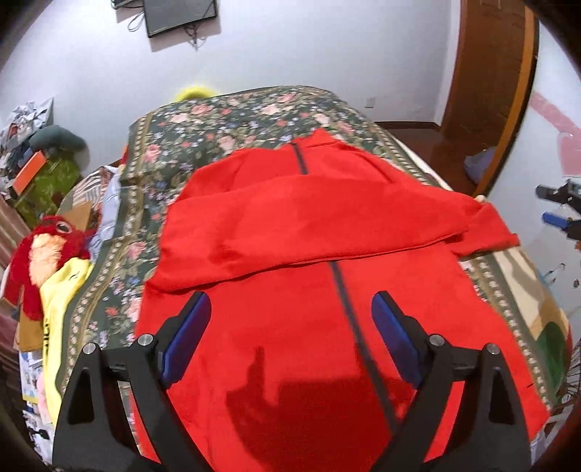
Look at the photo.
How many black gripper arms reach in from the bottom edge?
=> Two black gripper arms reach in from the bottom edge.
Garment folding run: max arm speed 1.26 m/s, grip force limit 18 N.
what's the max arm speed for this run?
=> 1.26 m/s
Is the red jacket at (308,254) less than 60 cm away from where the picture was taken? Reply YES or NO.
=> YES
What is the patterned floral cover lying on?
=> The floral cover is lying on the bed.
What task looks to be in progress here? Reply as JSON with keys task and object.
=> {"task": "folding or spreading out clothing", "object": "red garment"}
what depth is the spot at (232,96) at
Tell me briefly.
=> 59.8 cm, roughly.
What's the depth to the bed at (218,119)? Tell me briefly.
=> Estimated at 51.9 cm.
